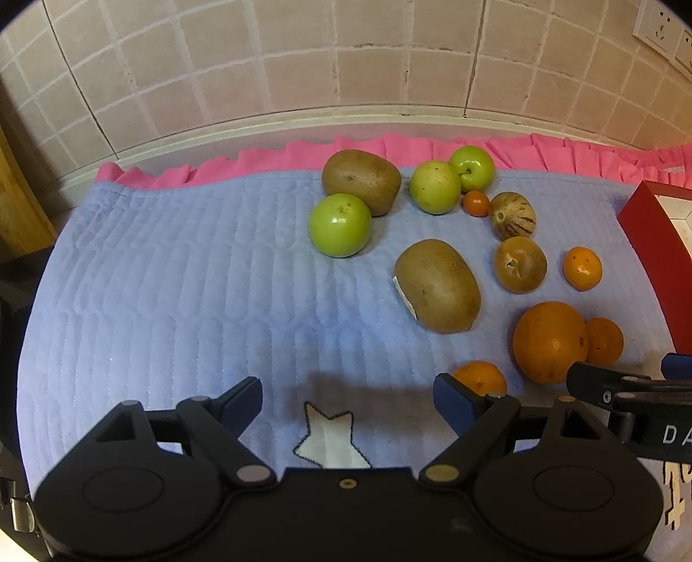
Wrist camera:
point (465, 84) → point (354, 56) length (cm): 12
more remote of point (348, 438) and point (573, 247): point (573, 247)
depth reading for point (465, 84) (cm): 28
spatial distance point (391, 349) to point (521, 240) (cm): 13
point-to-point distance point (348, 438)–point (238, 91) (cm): 34
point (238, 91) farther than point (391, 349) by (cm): 6
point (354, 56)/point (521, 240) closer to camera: point (521, 240)
